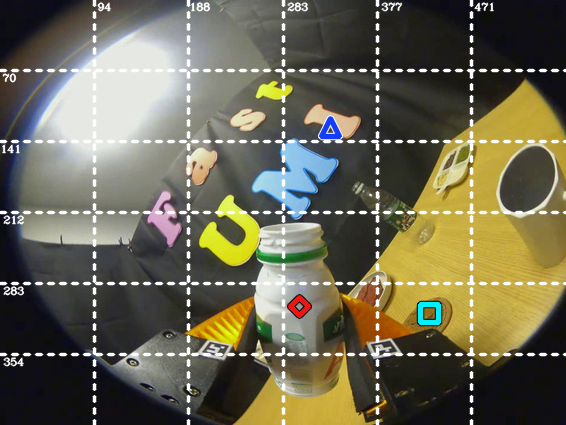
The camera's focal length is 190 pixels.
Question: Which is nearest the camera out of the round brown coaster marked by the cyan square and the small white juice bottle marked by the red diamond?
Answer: the small white juice bottle

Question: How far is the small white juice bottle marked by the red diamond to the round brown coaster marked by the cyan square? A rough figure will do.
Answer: 20 centimeters

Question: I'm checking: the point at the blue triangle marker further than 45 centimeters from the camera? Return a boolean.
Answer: true

